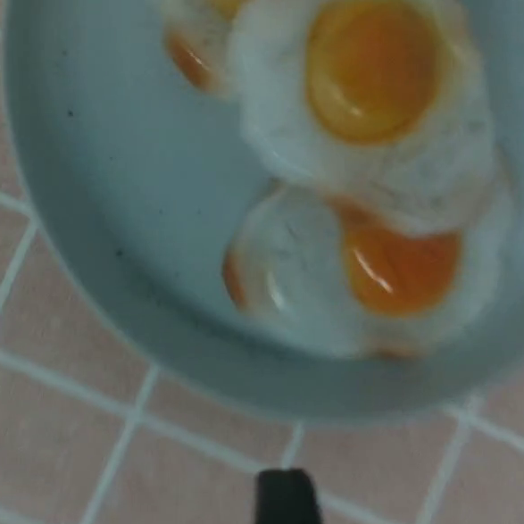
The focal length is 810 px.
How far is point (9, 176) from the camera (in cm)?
22.2
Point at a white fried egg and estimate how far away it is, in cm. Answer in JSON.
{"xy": [356, 79], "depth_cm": 22.3}
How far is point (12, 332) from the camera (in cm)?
22.3
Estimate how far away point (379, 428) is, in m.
0.243
